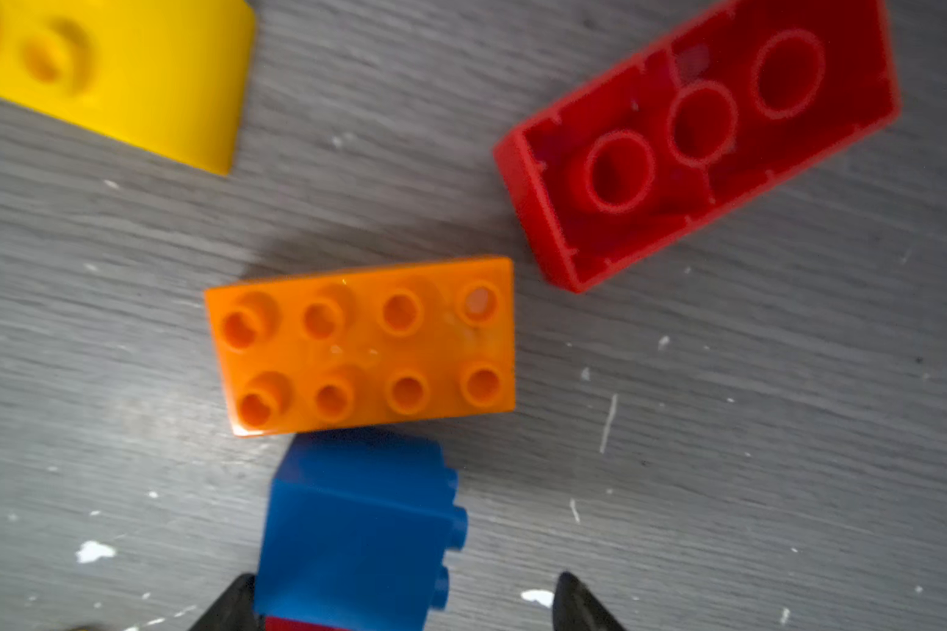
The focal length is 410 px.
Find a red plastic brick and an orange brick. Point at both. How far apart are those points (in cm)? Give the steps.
Red plastic brick: at (766, 85), depth ≈ 8.2 cm
Orange brick: at (379, 344), depth ≈ 8.3 cm
Difference across the image ≈ 9.1 cm
Depth difference = 8.3 - 8.2 = 0.1 cm
Distance = √(difference across the image² + depth difference²) = √(9.1² + 0.1²) = 9.1 cm
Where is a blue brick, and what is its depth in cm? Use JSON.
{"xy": [367, 519], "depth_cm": 8.0}
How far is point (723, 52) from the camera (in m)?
0.080
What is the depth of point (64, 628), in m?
0.126
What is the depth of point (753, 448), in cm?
11.1
